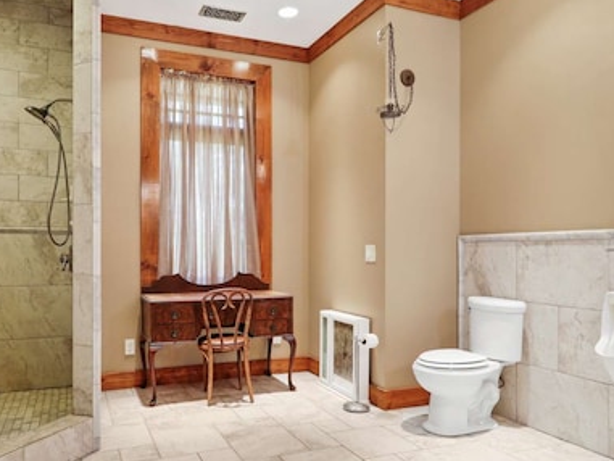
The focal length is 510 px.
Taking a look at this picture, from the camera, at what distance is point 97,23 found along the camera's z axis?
9.43ft

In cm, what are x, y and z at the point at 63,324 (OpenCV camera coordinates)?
(-191, 74, 384)

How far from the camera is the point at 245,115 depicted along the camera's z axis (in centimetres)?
463

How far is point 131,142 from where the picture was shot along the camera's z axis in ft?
13.7

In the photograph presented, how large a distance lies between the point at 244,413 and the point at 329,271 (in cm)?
147

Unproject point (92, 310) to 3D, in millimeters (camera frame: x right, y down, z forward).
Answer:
(-1201, 447, 2763)

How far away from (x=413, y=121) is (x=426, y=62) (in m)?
0.45

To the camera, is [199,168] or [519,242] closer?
[519,242]

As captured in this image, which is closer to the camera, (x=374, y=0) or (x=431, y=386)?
(x=431, y=386)

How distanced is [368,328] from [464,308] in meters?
0.73

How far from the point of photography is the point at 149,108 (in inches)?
166

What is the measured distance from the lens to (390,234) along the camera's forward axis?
374 cm

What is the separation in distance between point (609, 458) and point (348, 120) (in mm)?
2844

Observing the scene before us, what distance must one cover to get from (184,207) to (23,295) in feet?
4.71

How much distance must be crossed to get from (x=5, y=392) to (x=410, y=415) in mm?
2957

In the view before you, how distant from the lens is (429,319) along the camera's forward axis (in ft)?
12.6

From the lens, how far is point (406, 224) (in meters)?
3.80

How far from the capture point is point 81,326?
2.79 m

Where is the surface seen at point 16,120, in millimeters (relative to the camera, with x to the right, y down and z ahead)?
(-2205, -838, 3774)

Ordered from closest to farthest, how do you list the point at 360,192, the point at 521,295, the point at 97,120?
the point at 97,120 → the point at 521,295 → the point at 360,192

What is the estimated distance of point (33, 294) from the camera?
12.3 feet

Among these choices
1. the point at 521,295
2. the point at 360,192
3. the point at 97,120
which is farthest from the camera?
the point at 360,192
